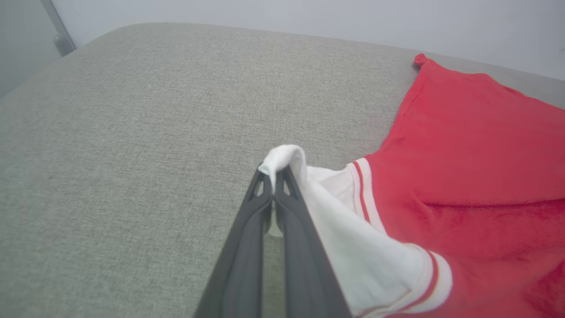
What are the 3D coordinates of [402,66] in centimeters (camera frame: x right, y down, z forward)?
(18.2, -13.2, 32.3)

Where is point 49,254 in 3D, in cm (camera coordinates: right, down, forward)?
(-15.5, 6.7, 13.1)

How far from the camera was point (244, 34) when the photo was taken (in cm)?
37.2

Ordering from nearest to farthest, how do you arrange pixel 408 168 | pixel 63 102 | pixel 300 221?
1. pixel 300 221
2. pixel 408 168
3. pixel 63 102

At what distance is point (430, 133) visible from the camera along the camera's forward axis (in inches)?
8.77

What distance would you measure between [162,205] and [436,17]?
0.719m

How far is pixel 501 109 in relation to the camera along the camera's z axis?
0.264m

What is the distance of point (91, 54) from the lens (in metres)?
0.303

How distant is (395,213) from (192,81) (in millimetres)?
249

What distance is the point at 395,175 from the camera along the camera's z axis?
180mm

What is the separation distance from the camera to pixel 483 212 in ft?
0.550

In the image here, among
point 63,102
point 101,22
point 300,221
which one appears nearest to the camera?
point 300,221

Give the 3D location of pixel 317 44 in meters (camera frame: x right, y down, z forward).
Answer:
(0.060, -0.184, 0.362)

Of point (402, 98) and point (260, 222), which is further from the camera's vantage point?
point (402, 98)

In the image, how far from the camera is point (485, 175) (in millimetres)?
191

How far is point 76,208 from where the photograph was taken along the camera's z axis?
0.490 feet

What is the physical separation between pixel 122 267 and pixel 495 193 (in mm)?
290

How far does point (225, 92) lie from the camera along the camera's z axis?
0.241 metres

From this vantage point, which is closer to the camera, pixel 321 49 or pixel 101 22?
pixel 321 49

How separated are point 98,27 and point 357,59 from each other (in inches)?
30.93

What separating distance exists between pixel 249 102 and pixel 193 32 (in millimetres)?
238

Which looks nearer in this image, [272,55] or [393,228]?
[393,228]

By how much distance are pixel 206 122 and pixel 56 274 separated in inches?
6.01
